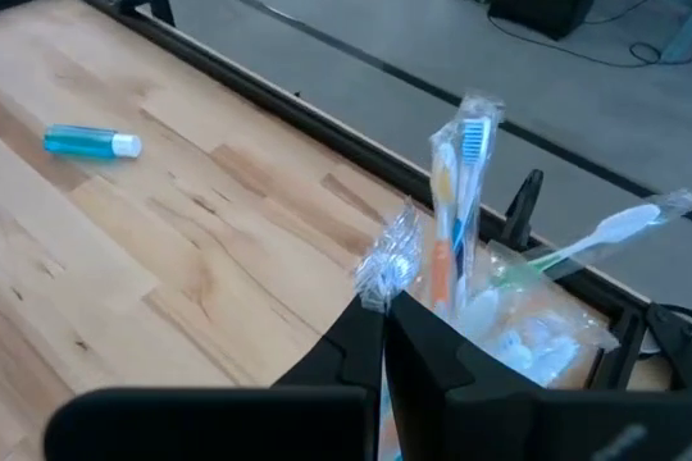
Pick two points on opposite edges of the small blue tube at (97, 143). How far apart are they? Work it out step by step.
Actual size ≈ 9.5 cm
Edges: (44, 138), (139, 147)
Apparent size = √((139 − 44)² + (147 − 138)²) = 95 px
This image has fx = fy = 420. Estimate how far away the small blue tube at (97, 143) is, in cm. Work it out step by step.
Depth = focal length × actual size / apparent size = 420 × 9.5 / 95 = 42.0 cm
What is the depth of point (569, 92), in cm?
212.9
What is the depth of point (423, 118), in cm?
192.2
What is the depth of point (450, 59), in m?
2.255
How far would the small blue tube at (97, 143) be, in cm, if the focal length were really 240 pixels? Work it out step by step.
Depth = focal length × actual size / apparent size = 240 × 9.5 / 95 = 24.0 cm
